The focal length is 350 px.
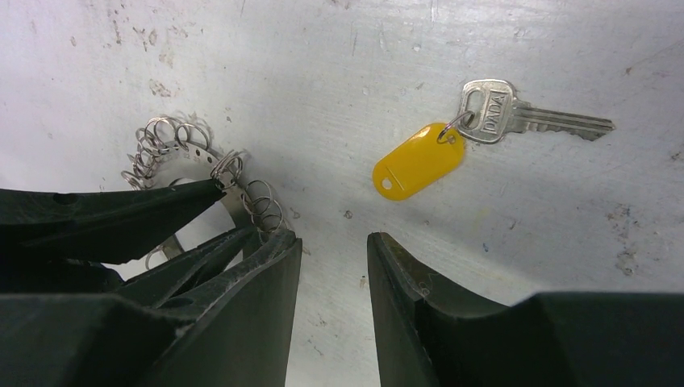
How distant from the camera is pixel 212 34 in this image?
0.647 ft

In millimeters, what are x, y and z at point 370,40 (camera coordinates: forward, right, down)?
(154, 14, -67)

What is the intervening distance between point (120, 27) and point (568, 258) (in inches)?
11.63

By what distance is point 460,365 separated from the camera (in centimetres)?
5.2

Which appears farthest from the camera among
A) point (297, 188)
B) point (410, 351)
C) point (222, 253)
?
point (297, 188)

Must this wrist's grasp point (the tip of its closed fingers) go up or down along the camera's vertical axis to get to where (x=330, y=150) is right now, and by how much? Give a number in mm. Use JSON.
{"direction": "up", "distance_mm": 41}

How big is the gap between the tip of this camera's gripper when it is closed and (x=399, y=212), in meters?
0.043

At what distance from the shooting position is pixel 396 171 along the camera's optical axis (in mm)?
168

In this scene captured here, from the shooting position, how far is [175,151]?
0.251m

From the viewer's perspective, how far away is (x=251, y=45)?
0.187 metres

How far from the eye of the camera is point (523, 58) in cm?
12.8

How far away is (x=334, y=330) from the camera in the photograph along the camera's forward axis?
0.761ft

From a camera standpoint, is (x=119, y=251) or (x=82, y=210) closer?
(x=82, y=210)

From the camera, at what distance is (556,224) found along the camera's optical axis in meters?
0.141

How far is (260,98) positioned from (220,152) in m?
0.053

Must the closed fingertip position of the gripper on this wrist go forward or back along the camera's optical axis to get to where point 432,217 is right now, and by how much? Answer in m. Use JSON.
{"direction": "forward", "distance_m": 0.019}

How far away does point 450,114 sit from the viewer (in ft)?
0.485

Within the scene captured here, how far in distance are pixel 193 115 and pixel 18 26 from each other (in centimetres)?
21.8

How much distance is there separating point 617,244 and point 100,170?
0.376 meters

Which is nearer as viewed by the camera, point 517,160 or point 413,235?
point 517,160

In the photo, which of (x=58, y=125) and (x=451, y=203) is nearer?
(x=451, y=203)

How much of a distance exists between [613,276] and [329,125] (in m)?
0.139

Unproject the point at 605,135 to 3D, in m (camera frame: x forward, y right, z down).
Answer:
(0.123, 0.095, -0.021)

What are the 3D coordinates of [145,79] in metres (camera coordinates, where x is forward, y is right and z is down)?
(0.241, -0.135, -0.079)

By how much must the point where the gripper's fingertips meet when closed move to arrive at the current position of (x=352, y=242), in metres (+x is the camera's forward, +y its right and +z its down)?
(0.048, 0.011, 0.010)

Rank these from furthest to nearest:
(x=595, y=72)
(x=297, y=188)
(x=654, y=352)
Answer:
(x=297, y=188)
(x=595, y=72)
(x=654, y=352)

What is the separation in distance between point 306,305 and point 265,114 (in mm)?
128
